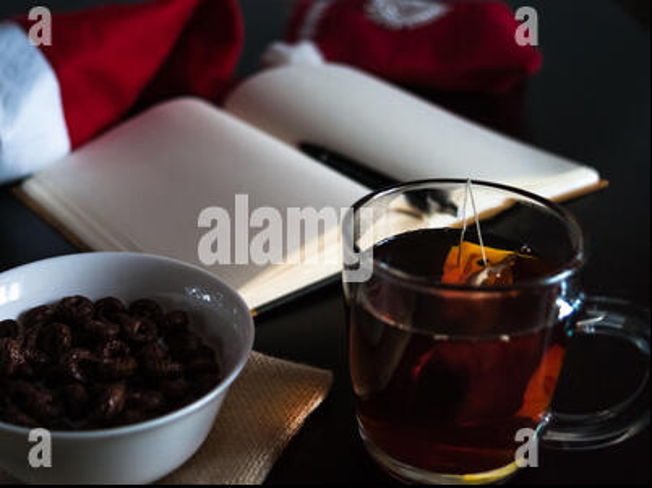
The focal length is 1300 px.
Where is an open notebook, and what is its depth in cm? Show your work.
Pixel: (273, 167)
Edge pixels: (25, 196), (594, 172)
Apparent size = sqrt((594 - 25)^2 + (196 - 172)^2) = 570 px
Real size ≈ 26.9 cm
Depth = focal length * real size / apparent size = 1300 * 26.9 / 570 = 61.4 cm
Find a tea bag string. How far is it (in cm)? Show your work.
Pixel: (464, 222)
Edge pixels: (467, 179), (482, 265)
Apparent size = sqrt((482 - 467)^2 + (265 - 179)^2) = 87 px
Real size ≈ 3.0 cm
Depth = focal length * real size / apparent size = 1300 * 3.0 / 87 = 44.8 cm
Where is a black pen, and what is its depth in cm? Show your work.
Pixel: (378, 179)
Edge pixels: (299, 146), (458, 211)
Apparent size = sqrt((458 - 299)^2 + (211 - 146)^2) = 172 px
Real size ≈ 8.0 cm
Depth = focal length * real size / apparent size = 1300 * 8.0 / 172 = 60.5 cm
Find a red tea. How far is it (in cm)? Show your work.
Pixel: (453, 359)
Edge pixels: (433, 232), (466, 472)
Apparent size = sqrt((466 - 433)^2 + (472 - 232)^2) = 242 px
Real size ≈ 7.7 cm
Depth = focal length * real size / apparent size = 1300 * 7.7 / 242 = 41.4 cm
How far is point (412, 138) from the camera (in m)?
0.632
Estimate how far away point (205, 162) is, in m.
0.604
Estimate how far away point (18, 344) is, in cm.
43.9
